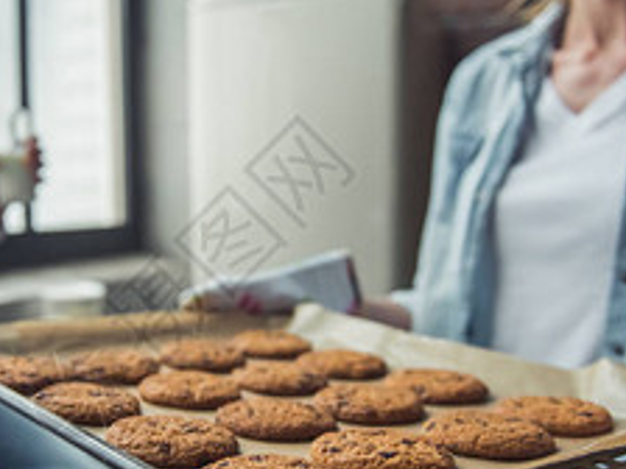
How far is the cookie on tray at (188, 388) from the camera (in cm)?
95.8
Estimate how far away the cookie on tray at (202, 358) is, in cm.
106.2
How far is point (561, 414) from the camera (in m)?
0.857
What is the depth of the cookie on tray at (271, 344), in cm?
112.4
